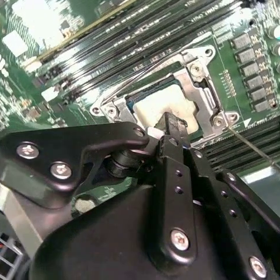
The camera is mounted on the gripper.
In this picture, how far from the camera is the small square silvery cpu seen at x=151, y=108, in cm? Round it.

That's 17 centimetres.

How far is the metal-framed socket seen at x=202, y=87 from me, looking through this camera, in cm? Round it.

The camera is 17 centimetres from the metal-framed socket seen at x=202, y=87.

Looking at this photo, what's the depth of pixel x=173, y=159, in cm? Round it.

Roughly 10 centimetres from the viewpoint.

